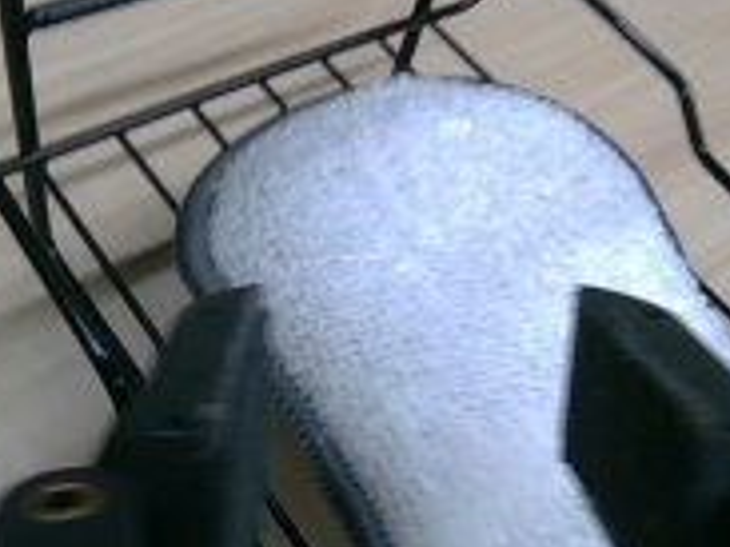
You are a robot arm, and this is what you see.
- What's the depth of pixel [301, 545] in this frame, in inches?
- 6.7 in
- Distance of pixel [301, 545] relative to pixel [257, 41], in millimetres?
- 143 mm
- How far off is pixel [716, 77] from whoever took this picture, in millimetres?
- 291 mm
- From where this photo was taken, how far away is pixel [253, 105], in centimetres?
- 23.2 cm
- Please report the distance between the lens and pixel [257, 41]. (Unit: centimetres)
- 24.7 cm
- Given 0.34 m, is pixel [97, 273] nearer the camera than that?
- yep
